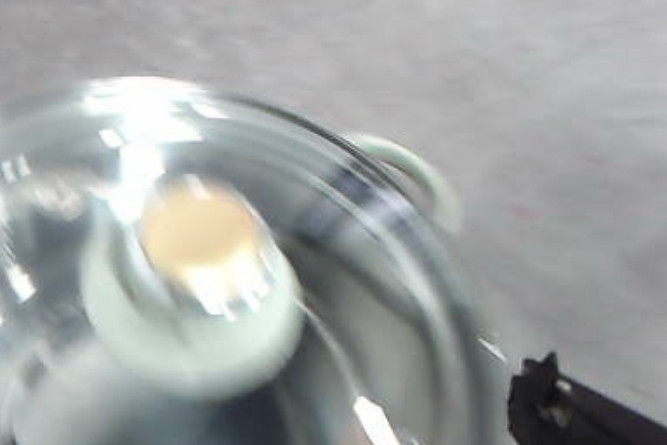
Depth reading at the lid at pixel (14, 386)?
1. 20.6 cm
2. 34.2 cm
2.
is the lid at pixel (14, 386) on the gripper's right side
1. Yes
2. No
2.
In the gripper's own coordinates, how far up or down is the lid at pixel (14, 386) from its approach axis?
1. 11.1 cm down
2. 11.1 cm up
1.
